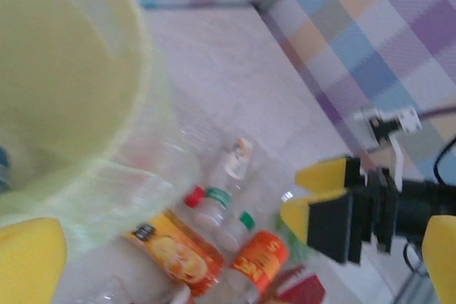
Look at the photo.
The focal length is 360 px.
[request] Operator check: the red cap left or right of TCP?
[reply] left
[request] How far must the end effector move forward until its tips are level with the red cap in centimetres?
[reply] 32.3 cm
